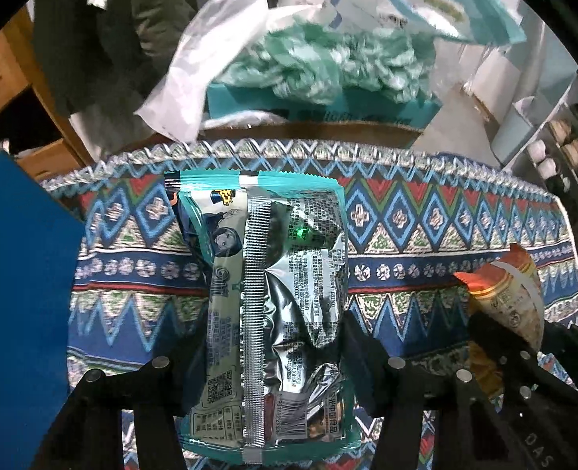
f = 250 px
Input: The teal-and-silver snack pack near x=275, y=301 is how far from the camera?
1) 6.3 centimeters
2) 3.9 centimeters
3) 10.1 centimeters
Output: 3) 10.1 centimeters
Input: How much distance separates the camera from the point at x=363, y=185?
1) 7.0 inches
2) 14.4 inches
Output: 1) 7.0 inches
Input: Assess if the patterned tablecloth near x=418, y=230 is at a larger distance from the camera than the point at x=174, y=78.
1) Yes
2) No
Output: 2) No
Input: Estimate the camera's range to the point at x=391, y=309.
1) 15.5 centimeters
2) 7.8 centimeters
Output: 1) 15.5 centimeters
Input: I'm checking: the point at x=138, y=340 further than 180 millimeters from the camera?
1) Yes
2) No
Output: 2) No
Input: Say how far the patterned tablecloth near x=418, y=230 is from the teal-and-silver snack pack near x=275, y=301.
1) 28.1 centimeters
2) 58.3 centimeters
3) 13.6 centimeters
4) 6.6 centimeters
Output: 3) 13.6 centimeters
